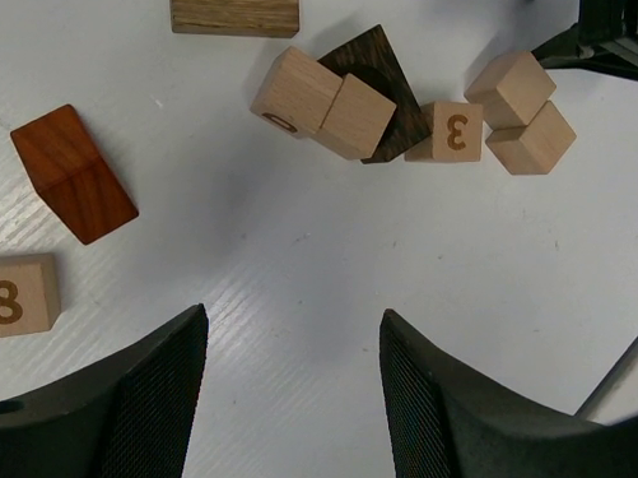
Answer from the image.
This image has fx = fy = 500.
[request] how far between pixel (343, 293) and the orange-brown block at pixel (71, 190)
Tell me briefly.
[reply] Roughly 14.8 centimetres.
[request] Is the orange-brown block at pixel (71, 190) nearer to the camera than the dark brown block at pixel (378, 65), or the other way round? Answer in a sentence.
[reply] The orange-brown block is nearer.
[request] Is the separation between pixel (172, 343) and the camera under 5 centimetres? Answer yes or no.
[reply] no
